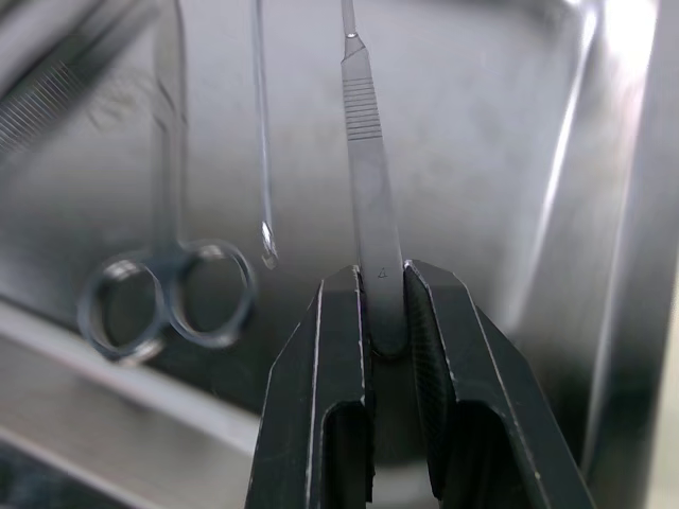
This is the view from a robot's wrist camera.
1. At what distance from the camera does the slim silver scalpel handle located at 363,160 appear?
Its depth is about 115 millimeters.
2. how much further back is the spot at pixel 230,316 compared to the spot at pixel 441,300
Around 25 millimeters, I think.
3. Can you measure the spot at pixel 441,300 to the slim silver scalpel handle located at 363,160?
Just about 53 millimeters.
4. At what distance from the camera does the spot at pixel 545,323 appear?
The camera is 97 millimeters from the spot at pixel 545,323.
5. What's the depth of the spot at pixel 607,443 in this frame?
Around 80 millimeters.
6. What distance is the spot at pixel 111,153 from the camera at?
Approximately 124 millimeters.
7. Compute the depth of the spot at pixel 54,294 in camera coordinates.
106 millimeters, roughly.
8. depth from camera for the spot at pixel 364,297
About 90 millimeters from the camera.
